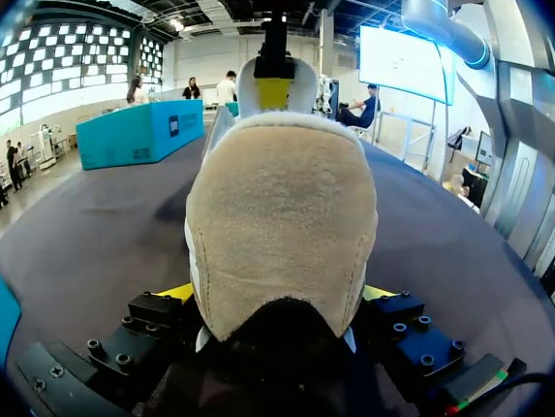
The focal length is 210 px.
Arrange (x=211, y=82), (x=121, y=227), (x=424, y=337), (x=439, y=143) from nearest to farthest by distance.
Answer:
(x=424, y=337) < (x=121, y=227) < (x=439, y=143) < (x=211, y=82)

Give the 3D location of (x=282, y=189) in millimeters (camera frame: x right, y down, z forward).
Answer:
(1, -5, 57)

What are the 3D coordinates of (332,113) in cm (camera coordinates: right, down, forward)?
(111.5, -190.1, 371.9)

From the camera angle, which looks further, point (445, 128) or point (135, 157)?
point (445, 128)

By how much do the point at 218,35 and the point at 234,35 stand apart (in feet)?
1.700

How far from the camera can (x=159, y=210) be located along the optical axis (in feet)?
0.740

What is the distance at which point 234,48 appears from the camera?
469.6 centimetres

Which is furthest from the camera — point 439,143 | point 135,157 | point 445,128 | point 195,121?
point 439,143

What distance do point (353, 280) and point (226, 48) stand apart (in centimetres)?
684.7

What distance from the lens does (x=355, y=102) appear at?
3.056 metres

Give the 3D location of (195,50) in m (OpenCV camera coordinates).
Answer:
(-2.545, -4.844, 4.550)

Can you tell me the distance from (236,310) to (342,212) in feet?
0.153

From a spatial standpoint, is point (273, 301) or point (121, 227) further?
point (121, 227)

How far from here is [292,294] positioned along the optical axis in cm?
6.1

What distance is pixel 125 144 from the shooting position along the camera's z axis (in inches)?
14.46

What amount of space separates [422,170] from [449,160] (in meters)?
0.635

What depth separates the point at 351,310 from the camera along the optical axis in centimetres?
6.8

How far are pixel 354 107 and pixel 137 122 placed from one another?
11.214 ft

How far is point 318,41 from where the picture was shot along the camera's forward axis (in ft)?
15.098

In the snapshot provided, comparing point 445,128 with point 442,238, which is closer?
point 442,238

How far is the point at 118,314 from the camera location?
10.0 centimetres

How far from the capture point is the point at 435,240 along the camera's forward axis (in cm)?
19.1
